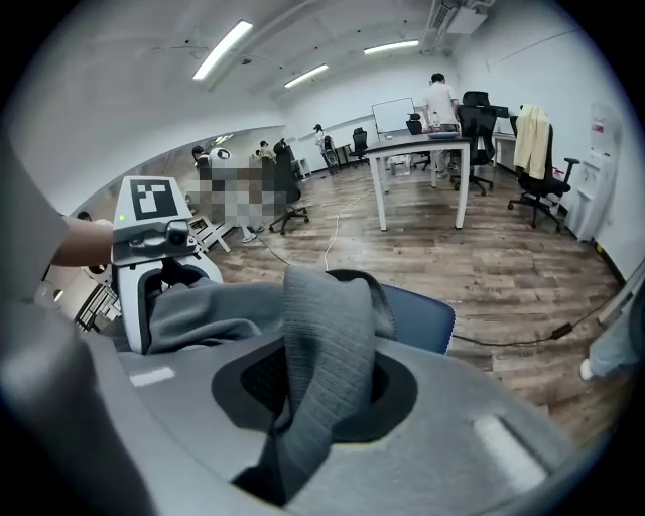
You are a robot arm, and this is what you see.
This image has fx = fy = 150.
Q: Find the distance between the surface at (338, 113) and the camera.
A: 3.64 m
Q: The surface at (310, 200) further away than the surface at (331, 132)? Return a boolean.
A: false
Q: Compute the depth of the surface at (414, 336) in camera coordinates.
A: 0.33 m
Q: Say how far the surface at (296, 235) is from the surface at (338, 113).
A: 4.49 m
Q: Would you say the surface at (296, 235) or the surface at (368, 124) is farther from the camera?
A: the surface at (368, 124)
